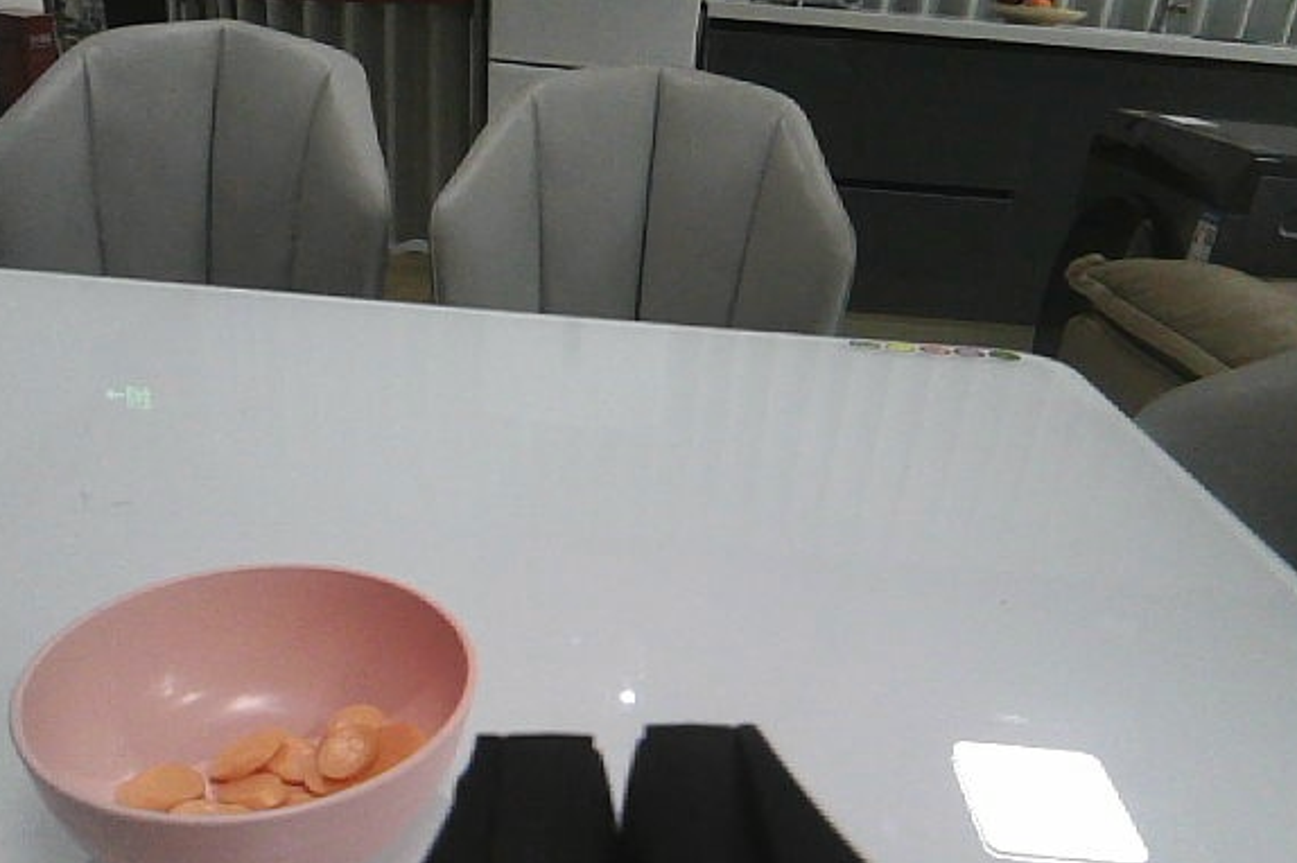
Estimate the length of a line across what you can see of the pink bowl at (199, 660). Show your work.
Actual size ≈ 12.1 cm
Edge pixels: (12, 733), (459, 733)
Size in pixels = 459 - 12 = 447 px
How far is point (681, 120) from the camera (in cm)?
125.3
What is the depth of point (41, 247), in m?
1.26
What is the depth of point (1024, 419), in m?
0.75
